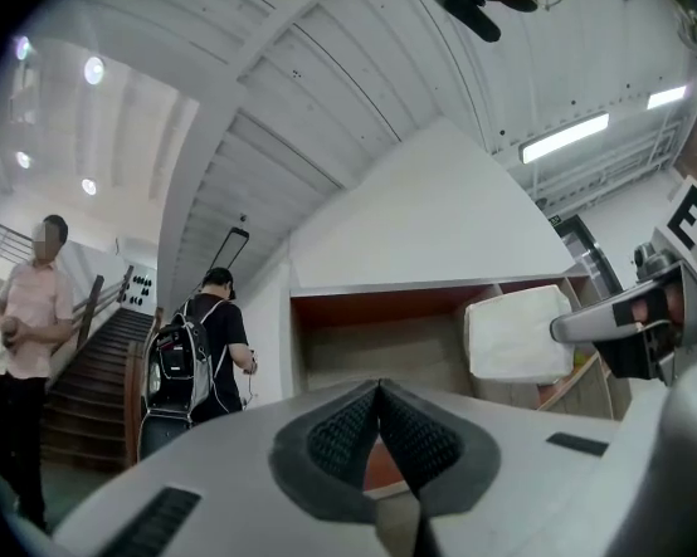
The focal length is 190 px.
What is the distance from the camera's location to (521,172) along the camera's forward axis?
138.5 cm

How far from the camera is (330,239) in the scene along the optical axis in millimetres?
1595

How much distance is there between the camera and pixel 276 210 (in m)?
1.938

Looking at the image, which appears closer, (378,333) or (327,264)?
(378,333)

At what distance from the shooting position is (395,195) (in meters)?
1.236

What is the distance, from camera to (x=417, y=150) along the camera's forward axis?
4.056 feet

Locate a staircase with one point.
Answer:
(94, 372)

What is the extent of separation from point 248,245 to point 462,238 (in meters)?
2.354

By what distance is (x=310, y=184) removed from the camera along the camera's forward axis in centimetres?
174.2

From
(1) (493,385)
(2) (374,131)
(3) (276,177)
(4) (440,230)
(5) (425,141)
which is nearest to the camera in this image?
(1) (493,385)

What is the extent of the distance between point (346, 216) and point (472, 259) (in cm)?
105.6

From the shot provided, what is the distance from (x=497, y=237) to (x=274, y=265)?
7.187 feet

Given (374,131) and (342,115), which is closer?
(342,115)

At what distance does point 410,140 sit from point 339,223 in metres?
0.926

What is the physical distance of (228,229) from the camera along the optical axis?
202.5 cm

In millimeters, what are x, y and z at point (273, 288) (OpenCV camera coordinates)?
(-838, 108, 2080)

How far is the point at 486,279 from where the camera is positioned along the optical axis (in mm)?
251

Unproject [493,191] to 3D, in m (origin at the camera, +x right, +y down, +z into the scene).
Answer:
(0.731, -0.462, 0.764)
